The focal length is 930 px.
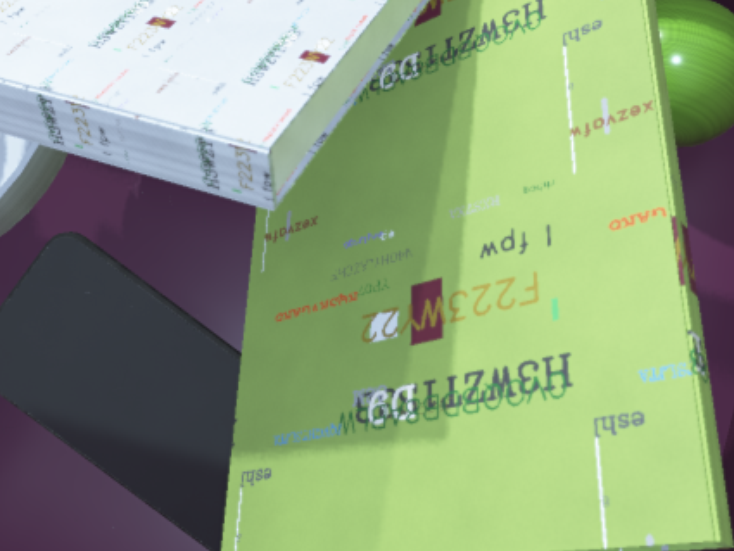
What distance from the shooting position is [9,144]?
0.400 meters

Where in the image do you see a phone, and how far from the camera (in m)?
[120, 380], 0.386 m

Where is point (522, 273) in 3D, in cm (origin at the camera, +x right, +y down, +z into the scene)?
(4.5, -0.1, 27.0)

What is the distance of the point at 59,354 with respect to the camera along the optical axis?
38.5 cm

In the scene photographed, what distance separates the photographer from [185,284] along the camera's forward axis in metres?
0.451

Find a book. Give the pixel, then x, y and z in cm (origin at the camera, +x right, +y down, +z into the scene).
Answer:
(487, 277), at (3.6, 0.0, 27.7)

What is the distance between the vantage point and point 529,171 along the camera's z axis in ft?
0.924

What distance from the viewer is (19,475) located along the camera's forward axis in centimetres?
43.4

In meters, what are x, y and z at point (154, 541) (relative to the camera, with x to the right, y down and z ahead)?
(-0.096, 0.120, 0.425)

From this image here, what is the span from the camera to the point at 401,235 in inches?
11.99

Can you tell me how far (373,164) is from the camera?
1.066 feet

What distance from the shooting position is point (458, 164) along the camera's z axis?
0.300m

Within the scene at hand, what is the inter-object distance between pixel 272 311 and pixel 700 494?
0.162 meters
